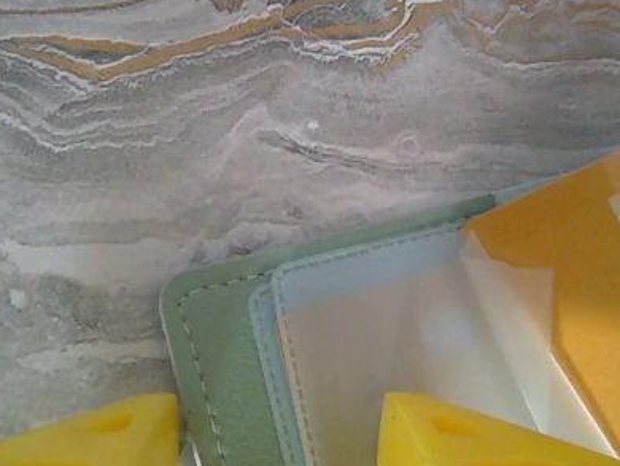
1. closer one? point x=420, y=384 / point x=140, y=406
Point x=140, y=406
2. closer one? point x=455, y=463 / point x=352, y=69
Point x=455, y=463
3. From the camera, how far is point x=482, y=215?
103 mm
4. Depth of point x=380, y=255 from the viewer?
104 mm
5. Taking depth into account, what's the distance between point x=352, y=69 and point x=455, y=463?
64 mm
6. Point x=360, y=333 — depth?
102 mm
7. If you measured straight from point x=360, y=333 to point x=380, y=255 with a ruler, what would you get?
13 mm
